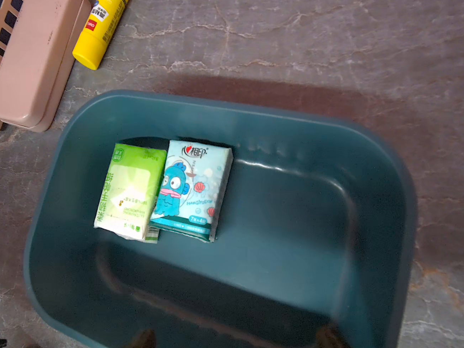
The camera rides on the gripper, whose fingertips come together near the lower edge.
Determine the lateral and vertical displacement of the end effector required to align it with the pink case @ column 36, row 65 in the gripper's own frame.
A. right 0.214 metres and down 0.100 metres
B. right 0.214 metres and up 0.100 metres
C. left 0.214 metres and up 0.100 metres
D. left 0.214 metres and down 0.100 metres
C
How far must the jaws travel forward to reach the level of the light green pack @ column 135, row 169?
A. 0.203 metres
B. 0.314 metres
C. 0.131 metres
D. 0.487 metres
C
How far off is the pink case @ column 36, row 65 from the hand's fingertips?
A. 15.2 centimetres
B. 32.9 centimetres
B
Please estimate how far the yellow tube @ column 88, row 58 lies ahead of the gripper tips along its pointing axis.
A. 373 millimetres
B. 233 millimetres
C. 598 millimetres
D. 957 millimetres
B
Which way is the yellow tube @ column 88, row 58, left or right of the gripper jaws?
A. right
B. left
B
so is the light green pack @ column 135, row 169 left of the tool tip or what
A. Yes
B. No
A
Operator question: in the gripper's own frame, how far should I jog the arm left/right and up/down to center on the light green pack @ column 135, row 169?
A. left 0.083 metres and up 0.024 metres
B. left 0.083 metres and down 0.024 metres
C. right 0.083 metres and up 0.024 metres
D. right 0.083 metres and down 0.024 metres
A
